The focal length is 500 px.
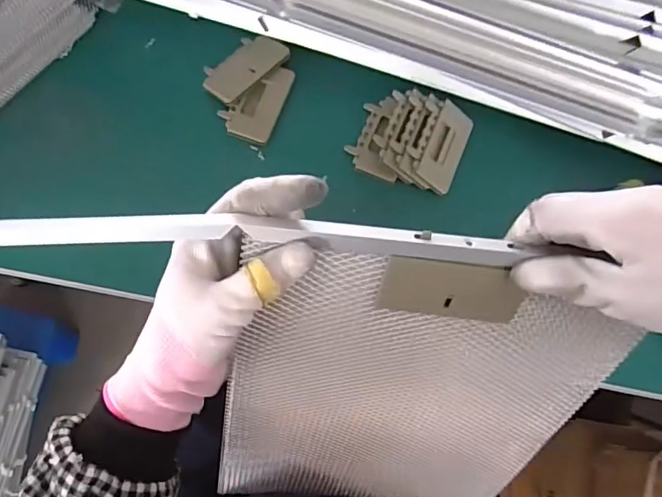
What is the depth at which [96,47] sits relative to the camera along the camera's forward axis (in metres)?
0.525

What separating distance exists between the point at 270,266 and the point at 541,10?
405mm

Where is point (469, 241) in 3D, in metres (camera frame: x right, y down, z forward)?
(0.076, -0.002, 0.293)

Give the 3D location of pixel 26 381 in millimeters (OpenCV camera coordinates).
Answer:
(-547, 240, 840)

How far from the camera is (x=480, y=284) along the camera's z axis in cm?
30.8

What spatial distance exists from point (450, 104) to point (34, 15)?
0.406 m

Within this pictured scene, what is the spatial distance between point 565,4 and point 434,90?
0.436 ft

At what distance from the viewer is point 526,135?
1.738 feet

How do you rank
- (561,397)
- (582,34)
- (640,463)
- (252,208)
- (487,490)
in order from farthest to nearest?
(640,463)
(582,34)
(487,490)
(561,397)
(252,208)

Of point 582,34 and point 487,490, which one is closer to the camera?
point 487,490

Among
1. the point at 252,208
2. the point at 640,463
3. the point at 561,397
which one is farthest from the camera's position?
the point at 640,463

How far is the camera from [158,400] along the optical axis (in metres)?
0.288

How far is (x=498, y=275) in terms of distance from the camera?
0.302m

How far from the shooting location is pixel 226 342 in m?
0.280

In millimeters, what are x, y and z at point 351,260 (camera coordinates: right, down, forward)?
(11, 8, 297)

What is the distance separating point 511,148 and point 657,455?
0.428 metres

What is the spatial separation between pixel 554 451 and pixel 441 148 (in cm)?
55.0

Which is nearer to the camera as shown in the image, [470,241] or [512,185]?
[470,241]

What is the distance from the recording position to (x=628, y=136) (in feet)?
1.631

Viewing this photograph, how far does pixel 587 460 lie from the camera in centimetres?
73.1

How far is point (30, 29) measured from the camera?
470 mm

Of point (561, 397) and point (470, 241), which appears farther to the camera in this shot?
point (561, 397)

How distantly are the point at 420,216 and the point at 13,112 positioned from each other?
421 mm
